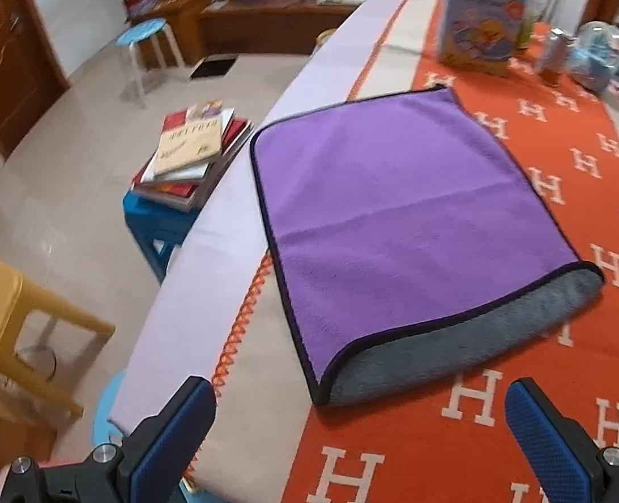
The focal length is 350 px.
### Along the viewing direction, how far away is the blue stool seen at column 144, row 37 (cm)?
Approximately 152.0 centimetres.

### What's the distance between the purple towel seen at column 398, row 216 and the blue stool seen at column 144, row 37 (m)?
Approximately 1.970 metres.

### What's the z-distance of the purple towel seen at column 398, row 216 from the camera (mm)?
Approximately 322 millimetres.

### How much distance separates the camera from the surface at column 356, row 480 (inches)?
Approximately 8.2 inches.

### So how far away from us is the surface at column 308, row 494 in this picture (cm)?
Approximately 20.5 centimetres.

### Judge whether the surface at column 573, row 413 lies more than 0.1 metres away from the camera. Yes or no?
Yes.

